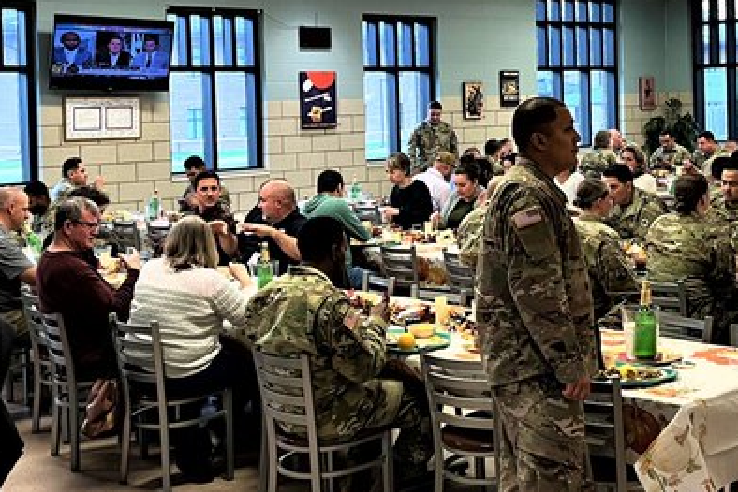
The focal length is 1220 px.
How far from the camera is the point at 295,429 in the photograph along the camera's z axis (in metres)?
4.88

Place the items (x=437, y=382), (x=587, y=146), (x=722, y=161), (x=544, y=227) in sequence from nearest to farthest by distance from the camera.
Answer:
(x=544, y=227) → (x=437, y=382) → (x=722, y=161) → (x=587, y=146)

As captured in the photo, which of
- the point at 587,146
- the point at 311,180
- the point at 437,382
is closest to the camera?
the point at 437,382

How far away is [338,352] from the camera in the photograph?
4.68 meters

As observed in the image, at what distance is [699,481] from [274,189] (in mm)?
3955

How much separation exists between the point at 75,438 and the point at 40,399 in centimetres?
101

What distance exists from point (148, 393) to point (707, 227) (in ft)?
9.21

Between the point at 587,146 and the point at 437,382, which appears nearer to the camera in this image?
the point at 437,382

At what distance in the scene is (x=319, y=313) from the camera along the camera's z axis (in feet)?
15.2

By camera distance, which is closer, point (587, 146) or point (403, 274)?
point (403, 274)

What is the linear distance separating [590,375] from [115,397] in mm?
3477

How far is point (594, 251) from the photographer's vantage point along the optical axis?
438 cm

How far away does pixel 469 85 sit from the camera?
16121mm

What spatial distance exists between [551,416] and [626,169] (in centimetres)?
446

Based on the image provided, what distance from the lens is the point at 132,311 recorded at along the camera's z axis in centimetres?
573

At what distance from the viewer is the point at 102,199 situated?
34.5 feet

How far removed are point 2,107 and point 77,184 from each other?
101 inches

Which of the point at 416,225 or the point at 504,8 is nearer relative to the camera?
the point at 416,225

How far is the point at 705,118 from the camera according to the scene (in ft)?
60.2

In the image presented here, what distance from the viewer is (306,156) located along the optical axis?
14.7 m

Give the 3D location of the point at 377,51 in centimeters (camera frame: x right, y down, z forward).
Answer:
(11, -250, 1558)

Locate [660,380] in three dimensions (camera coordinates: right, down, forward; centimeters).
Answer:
(98, 45, 407)

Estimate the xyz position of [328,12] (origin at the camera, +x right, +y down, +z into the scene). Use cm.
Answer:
(-49, -285, 1477)
